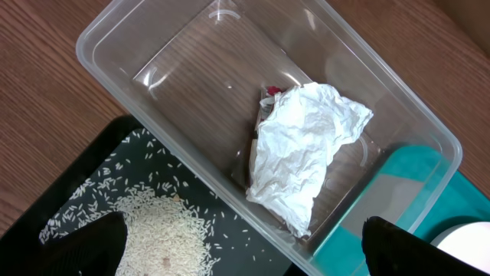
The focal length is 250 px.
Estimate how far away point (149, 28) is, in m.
0.247
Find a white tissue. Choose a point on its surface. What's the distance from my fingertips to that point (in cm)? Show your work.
Where the fingertips would meet: at (243, 226), depth ≈ 9.5 cm
White tissue: at (315, 122), depth ≈ 27.5 cm
Ahead = object depth − fingertip depth = 27.5 − 9.5 = 18.0 cm
Right of the fingertips ≈ 7.8 cm
Down from the fingertips ≈ -5.2 cm
Straight-line distance = √(ahead² + right² + down²) = √(18.0² + 7.8² + (-5.2)²) = 20.3 cm
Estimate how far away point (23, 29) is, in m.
0.277
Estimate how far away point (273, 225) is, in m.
0.238
